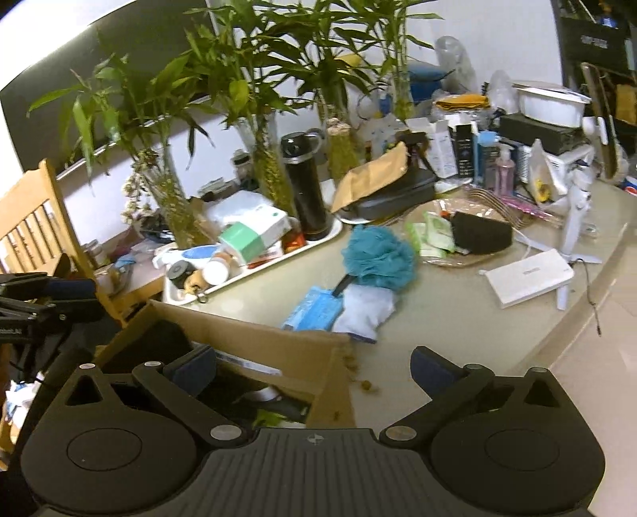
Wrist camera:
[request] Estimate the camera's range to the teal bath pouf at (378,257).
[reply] 45.6 centimeters
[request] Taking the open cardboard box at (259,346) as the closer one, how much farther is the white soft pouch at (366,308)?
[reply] 15.5 centimeters
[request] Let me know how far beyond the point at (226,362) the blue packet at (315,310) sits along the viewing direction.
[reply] 16.4 centimeters
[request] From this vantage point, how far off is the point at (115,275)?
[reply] 91.6 centimeters
